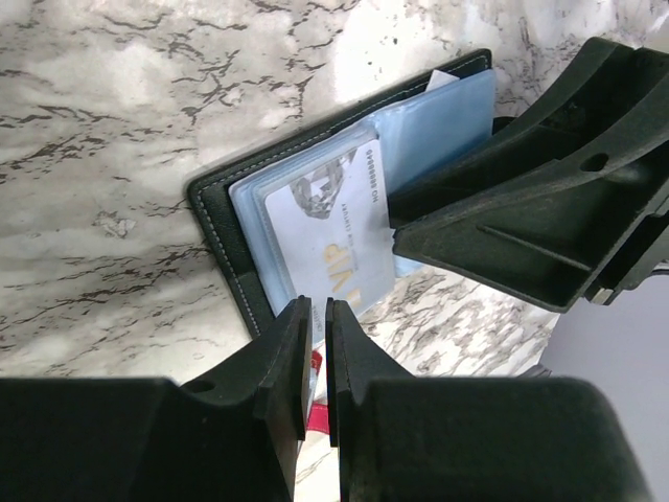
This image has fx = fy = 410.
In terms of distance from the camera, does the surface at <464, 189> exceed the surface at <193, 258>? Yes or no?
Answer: yes
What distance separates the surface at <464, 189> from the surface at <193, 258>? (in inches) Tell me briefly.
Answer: Around 5.0 in, point to point.
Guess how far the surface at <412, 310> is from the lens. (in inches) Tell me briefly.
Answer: About 10.7 in.
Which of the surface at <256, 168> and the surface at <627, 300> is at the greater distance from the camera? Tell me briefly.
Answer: Farther: the surface at <627, 300>
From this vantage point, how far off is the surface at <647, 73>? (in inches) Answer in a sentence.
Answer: It's roughly 6.5 in from the lens.
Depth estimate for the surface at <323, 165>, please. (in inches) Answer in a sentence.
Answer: The depth is 6.1 in.
